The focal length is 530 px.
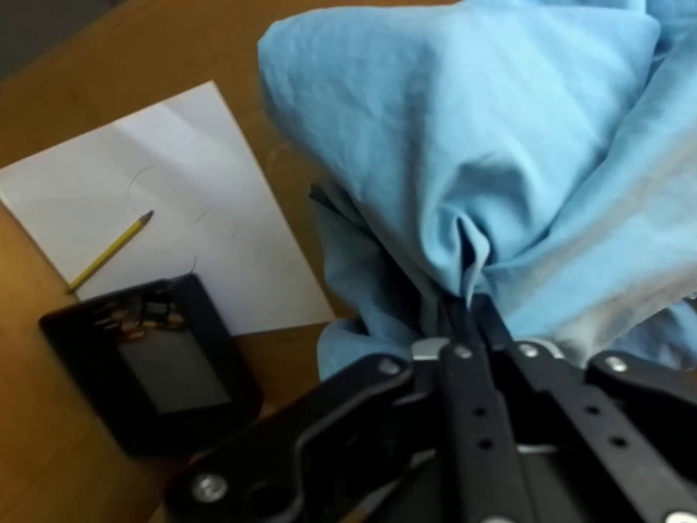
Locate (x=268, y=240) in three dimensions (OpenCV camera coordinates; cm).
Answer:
(-6.4, -1.7, 43.0)

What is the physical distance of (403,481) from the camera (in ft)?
0.295

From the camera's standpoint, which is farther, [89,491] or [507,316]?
[89,491]

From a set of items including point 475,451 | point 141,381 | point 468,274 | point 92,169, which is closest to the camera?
point 475,451

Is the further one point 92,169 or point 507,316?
point 92,169

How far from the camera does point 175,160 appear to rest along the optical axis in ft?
1.376

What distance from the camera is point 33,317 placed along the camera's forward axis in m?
0.503

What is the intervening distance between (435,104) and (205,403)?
0.459m

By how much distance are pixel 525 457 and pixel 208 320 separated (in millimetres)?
414

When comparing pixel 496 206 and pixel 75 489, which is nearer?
pixel 496 206

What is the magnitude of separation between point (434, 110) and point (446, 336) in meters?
0.062

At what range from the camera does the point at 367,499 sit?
113 mm

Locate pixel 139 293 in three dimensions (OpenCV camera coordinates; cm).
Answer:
(-18.4, 2.9, 48.0)

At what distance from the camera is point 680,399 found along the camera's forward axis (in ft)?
0.341

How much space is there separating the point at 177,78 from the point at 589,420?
14.41 inches

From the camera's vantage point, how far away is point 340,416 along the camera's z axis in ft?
0.338

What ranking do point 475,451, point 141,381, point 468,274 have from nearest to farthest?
1. point 475,451
2. point 468,274
3. point 141,381

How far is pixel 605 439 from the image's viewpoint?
0.288 feet

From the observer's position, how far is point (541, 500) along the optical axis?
0.083 metres

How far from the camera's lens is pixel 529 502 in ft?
0.238

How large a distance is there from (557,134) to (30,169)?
464 millimetres

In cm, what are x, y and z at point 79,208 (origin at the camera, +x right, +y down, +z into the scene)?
(-23.5, -4.6, 47.9)

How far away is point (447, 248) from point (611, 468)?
79mm
